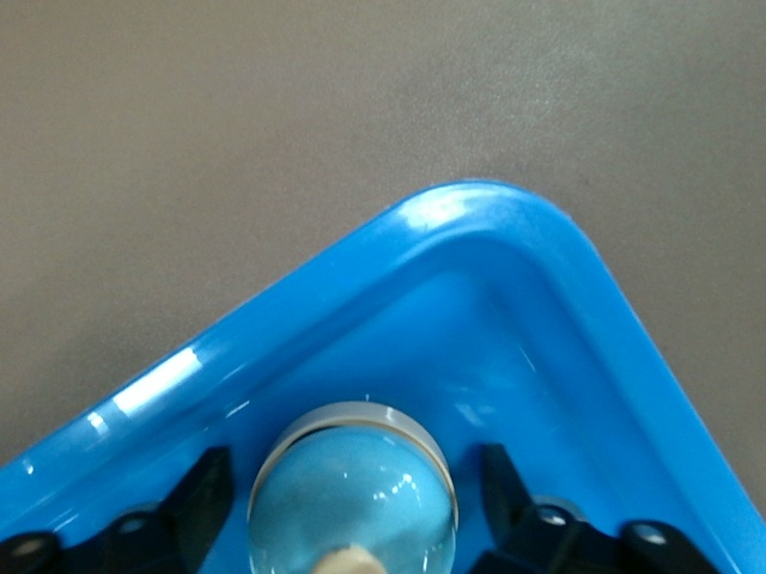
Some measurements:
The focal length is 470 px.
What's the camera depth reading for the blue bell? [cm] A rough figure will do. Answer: The camera is separated from the blue bell by 12 centimetres.
